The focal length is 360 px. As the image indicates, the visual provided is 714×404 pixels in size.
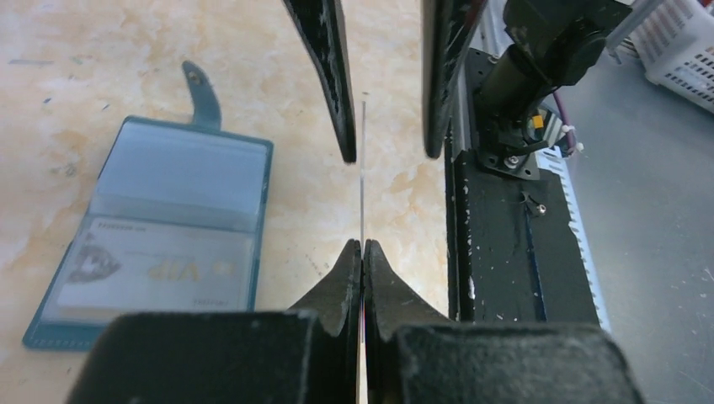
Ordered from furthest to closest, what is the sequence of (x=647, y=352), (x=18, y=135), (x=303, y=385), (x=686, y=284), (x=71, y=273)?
(x=686, y=284) → (x=647, y=352) → (x=18, y=135) → (x=71, y=273) → (x=303, y=385)

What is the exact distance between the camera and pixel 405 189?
31.0 cm

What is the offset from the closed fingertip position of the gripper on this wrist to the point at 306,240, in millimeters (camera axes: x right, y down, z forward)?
(-40, 7, 106)

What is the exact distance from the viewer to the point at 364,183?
299mm

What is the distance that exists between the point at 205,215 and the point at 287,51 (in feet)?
0.66

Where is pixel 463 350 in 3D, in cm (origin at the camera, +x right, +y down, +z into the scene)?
(0.9, 1.3, 3.1)

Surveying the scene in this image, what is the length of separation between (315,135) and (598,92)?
448mm

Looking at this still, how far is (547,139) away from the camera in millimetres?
387

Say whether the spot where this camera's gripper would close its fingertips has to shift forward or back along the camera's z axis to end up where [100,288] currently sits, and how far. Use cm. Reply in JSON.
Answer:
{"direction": "forward", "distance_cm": 4.0}

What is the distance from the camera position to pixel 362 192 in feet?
0.96

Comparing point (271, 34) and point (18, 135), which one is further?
point (271, 34)

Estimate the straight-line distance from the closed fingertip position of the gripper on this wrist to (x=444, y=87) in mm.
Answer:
69

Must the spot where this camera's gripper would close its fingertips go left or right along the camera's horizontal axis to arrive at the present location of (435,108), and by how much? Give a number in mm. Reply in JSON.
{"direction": "right", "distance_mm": 26}

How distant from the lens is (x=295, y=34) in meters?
0.38

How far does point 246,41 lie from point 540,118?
324mm

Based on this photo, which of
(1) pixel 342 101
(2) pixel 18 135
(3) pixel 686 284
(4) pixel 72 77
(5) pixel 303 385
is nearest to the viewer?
(5) pixel 303 385

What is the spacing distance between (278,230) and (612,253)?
315mm

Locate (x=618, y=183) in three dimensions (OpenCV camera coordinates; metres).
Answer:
(0.294, -0.021, 0.415)

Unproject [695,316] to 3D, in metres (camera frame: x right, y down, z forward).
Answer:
(0.310, 0.107, 0.335)

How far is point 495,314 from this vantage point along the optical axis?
0.887ft

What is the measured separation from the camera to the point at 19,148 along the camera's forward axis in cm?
22.4

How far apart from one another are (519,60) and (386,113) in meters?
0.14

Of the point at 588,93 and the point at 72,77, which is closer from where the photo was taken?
the point at 72,77

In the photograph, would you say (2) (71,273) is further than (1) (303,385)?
Yes

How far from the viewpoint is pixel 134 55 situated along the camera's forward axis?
29.2 cm

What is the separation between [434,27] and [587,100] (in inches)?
19.29

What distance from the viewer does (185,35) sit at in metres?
0.32
